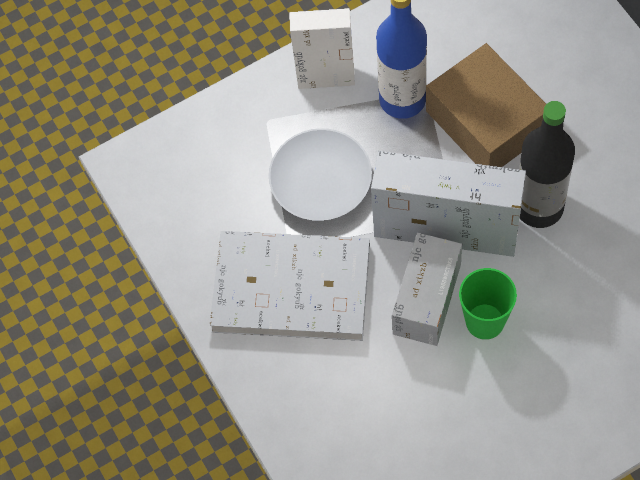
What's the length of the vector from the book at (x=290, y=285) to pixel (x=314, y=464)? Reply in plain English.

Between the book at (x=290, y=285) and pixel (x=314, y=464), the distance is 0.27 m.

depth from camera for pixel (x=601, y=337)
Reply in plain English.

From the viewpoint of this photo, pixel (x=601, y=337) is 2.30 m away.

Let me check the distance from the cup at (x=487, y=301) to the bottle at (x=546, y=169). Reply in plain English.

The segment joining the cup at (x=487, y=301) and the bottle at (x=546, y=169) has a length of 0.23 m.

